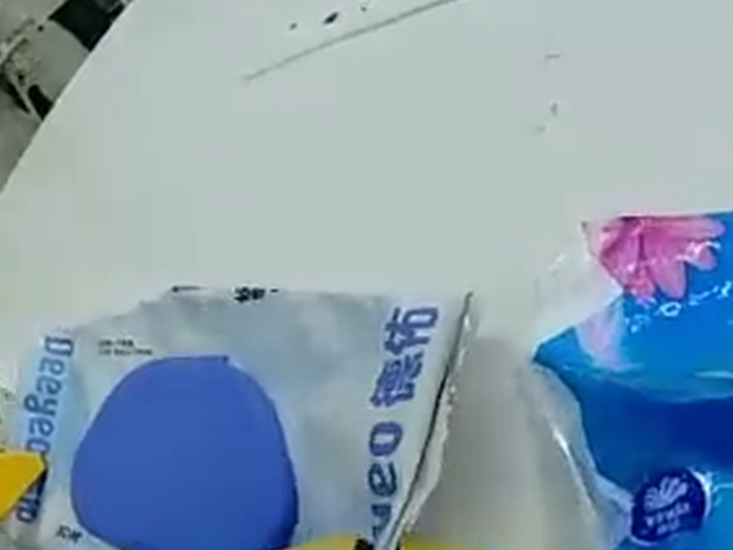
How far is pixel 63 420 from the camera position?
0.687ft

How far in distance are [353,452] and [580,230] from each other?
8.8cm

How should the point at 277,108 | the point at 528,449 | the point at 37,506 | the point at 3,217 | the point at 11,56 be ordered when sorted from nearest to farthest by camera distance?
the point at 528,449 < the point at 37,506 < the point at 277,108 < the point at 3,217 < the point at 11,56

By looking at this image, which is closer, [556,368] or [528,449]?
[556,368]

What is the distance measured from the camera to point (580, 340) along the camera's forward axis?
9.1 centimetres

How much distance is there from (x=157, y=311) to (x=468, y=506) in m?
0.14

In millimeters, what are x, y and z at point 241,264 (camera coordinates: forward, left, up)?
(223, 51, 5)

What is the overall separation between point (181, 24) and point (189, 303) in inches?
16.84

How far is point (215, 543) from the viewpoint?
5.60 inches

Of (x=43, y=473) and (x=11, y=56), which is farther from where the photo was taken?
(x=11, y=56)

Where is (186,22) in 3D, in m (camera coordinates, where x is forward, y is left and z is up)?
(0.497, 0.181, 0.257)

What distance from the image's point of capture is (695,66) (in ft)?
0.52

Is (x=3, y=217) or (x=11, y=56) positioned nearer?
(x=3, y=217)

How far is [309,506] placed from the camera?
133 mm

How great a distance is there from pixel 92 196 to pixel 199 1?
0.926ft

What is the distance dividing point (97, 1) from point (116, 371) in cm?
338.2

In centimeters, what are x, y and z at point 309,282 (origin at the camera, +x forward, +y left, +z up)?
(19.6, 2.0, -0.3)

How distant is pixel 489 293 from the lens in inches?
6.14

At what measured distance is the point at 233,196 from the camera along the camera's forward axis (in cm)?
25.4

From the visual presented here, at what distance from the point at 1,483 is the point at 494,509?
188 mm

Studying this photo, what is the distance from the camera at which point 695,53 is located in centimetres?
16.2

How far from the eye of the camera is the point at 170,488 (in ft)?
0.53

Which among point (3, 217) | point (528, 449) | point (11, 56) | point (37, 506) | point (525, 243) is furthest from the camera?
point (11, 56)
